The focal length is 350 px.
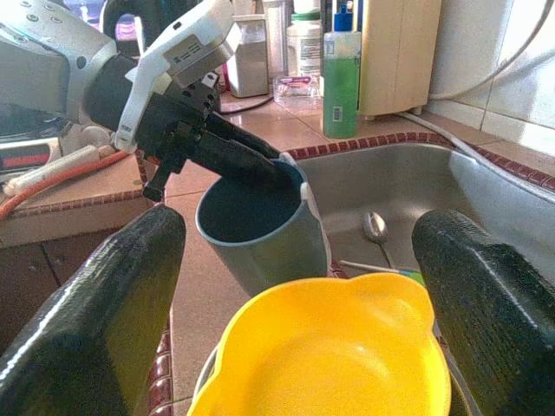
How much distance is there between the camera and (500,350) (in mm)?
63

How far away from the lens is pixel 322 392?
18.8cm

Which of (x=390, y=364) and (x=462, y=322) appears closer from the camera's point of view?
(x=462, y=322)

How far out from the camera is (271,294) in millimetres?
208

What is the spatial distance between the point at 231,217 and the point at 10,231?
634 mm

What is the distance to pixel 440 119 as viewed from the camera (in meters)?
0.66

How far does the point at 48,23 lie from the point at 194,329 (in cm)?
22.1

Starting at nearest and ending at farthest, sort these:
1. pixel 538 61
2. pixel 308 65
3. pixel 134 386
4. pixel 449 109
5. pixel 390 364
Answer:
pixel 134 386 → pixel 390 364 → pixel 538 61 → pixel 449 109 → pixel 308 65

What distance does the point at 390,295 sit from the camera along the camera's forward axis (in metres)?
0.21

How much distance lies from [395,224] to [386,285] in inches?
17.42

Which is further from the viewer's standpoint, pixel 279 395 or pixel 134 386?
pixel 279 395

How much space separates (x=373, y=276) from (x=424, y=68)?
562 mm

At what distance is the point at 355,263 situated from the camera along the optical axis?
1.817ft

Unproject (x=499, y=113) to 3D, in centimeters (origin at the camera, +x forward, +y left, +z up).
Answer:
(56.5, -35.9, 14.7)

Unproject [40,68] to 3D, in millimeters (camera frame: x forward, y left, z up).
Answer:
(198, 137, 77)

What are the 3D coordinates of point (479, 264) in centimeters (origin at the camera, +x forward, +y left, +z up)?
(6.9, -4.0, -1.2)

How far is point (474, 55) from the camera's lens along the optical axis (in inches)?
23.11

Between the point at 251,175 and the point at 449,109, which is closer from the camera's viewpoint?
the point at 251,175

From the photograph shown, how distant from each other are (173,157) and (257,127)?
0.49 metres

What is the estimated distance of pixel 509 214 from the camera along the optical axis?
0.48m

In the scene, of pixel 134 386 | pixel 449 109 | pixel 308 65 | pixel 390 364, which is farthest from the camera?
pixel 308 65

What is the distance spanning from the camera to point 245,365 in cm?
18.9

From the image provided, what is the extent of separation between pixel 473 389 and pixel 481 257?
29 millimetres
